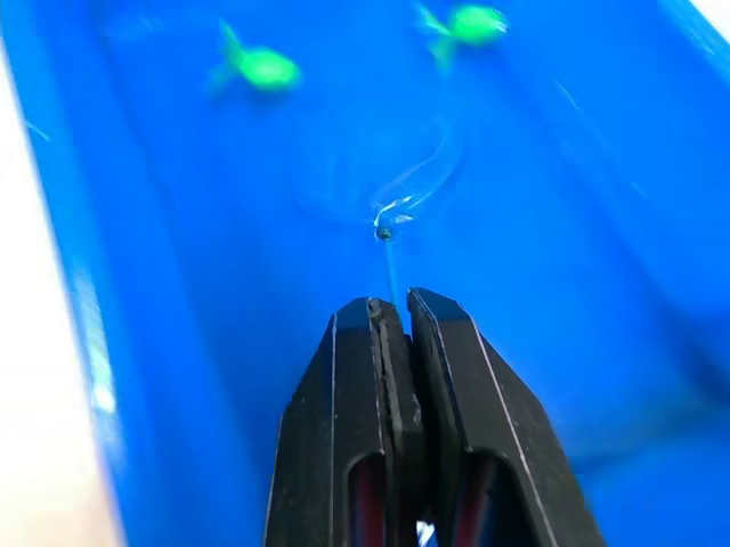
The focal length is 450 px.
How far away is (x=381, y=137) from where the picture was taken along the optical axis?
171mm

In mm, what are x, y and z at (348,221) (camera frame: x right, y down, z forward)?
(-6, -17, 157)

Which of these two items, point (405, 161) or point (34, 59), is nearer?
point (34, 59)

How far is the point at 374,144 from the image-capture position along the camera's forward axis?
169mm

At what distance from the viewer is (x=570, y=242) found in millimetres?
160

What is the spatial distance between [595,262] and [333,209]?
9.5 centimetres

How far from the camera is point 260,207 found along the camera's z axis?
0.155 metres

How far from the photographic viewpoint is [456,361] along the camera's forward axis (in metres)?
0.065

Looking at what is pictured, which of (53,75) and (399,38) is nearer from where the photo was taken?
(53,75)

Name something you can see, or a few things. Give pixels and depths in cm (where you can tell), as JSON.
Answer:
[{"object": "fish", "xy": [261, 68], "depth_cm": 17.4}, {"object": "net", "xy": [389, 254]}]

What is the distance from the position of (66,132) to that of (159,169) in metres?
0.039

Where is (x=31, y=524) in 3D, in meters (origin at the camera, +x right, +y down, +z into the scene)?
(-0.086, 0.066, 0.114)

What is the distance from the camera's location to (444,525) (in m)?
0.062

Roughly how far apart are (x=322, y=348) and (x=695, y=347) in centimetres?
13.9

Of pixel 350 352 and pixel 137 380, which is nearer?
pixel 350 352

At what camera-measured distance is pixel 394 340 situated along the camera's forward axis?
74 millimetres

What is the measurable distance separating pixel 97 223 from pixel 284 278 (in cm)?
5.6

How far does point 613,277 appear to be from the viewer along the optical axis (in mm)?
156
